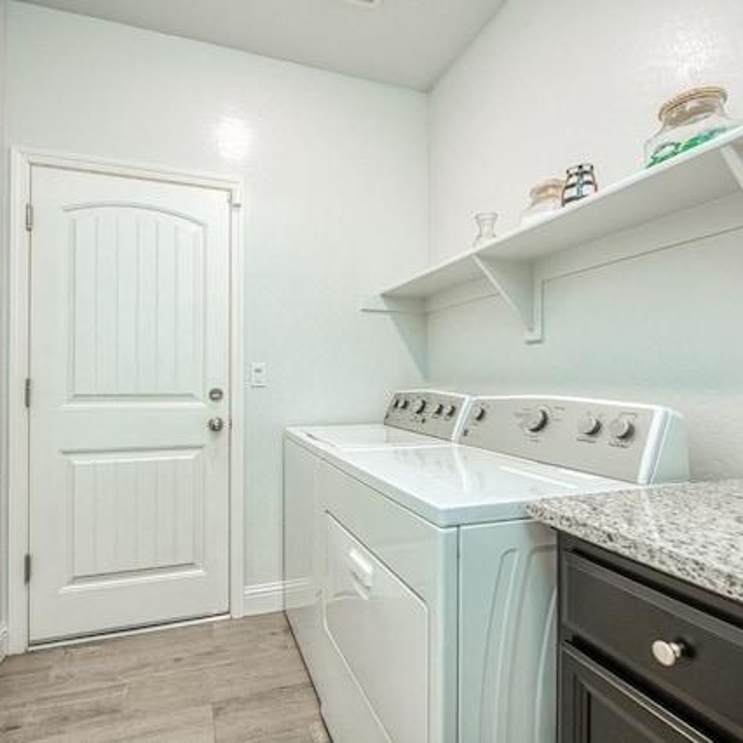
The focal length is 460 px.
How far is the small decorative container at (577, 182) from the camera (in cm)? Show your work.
Endpoints: (593, 165), (562, 206)
Actual size ≈ 14.5 cm
Size in pixels = √((593 − 562)² + (206 − 165)²) = 51 px
Distance = focal length × actual size ÷ size in pixels = 460 × 14.5 ÷ 51 = 130.8 cm
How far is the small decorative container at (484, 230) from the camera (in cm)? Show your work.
Endpoints: (486, 211), (485, 243)
Actual size ≈ 12.2 cm
Size in pixels = √((486 − 485)² + (243 − 211)²) = 32 px
Distance = focal length × actual size ÷ size in pixels = 460 × 12.2 ÷ 32 = 175.4 cm
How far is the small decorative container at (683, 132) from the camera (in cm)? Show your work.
Endpoints: (644, 163), (734, 123)
Actual size ≈ 21.6 cm
Size in pixels = √((734 − 644)² + (163 − 123)²) = 98 px
Distance = focal length × actual size ÷ size in pixels = 460 × 21.6 ÷ 98 = 101.4 cm
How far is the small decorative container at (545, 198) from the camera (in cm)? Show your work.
Endpoints: (563, 179), (521, 224)
Actual size ≈ 19.3 cm
Size in pixels = √((563 − 521)² + (224 − 179)²) = 62 px
Distance = focal length × actual size ÷ size in pixels = 460 × 19.3 ÷ 62 = 143.2 cm
